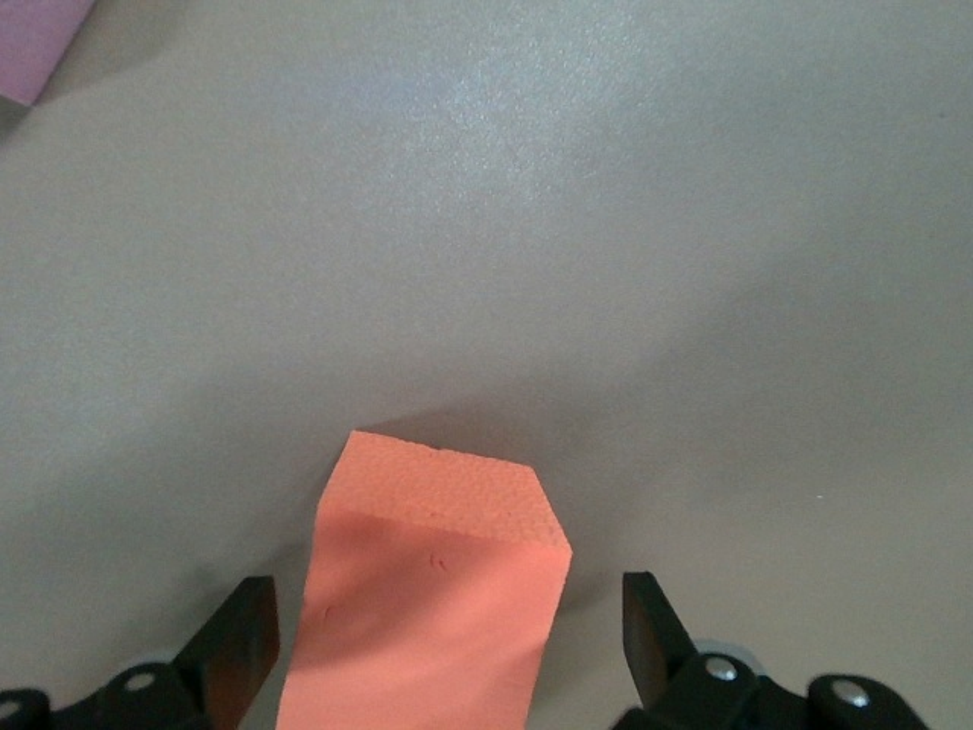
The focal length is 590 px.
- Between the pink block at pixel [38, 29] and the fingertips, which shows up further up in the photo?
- the pink block at pixel [38, 29]
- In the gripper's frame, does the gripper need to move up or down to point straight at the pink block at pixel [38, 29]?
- up
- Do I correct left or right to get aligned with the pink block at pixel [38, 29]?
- left
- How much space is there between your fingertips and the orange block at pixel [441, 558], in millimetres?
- 37 mm
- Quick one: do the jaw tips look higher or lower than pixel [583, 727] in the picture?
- higher
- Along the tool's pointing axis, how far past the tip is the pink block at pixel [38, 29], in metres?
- 0.006 m
